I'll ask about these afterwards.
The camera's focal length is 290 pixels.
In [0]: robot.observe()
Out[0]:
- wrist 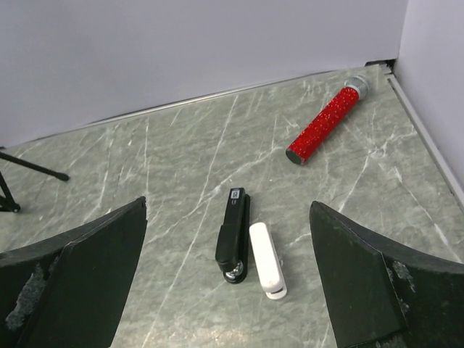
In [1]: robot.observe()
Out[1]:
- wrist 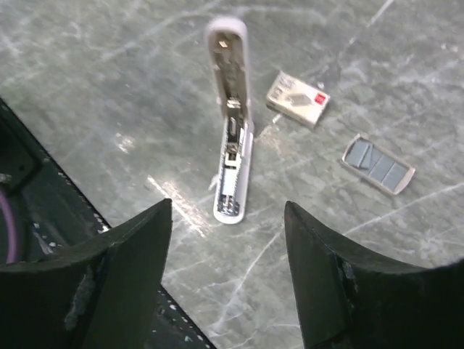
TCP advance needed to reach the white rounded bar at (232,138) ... 10.7 cm
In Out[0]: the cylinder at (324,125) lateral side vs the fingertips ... right
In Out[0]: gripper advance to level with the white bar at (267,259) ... 7.5 cm
